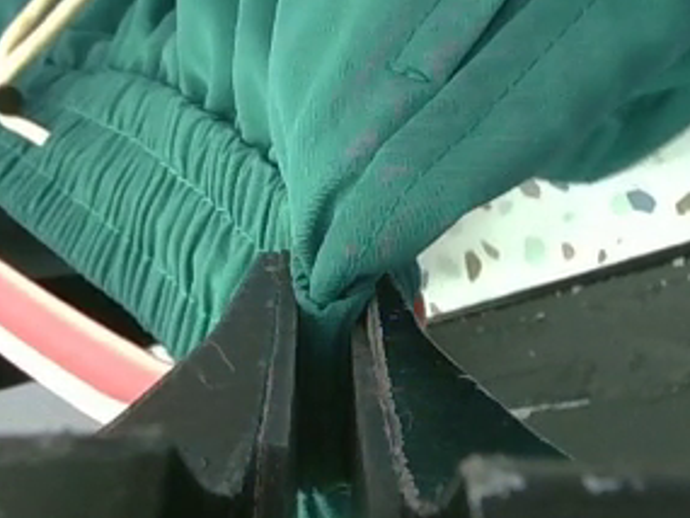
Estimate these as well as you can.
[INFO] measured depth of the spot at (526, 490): 0.034 metres
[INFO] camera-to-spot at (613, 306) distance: 0.494 metres
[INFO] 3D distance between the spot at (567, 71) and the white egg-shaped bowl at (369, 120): no white egg-shaped bowl in this image
